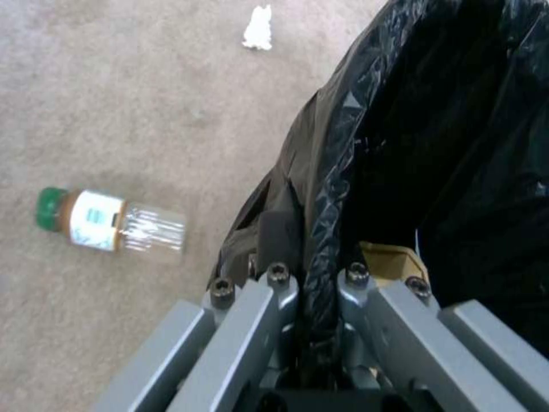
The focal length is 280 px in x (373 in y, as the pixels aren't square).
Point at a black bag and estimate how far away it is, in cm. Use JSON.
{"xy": [435, 114], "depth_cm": 17.3}
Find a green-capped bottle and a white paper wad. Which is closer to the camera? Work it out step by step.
Green-capped bottle: at (109, 220), depth ≈ 32.5 cm
White paper wad: at (258, 28), depth ≈ 54.3 cm
Comparison: 32.5 < 54.3
Answer: green-capped bottle
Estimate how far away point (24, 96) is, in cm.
38.0
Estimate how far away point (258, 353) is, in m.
0.076
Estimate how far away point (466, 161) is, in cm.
18.9
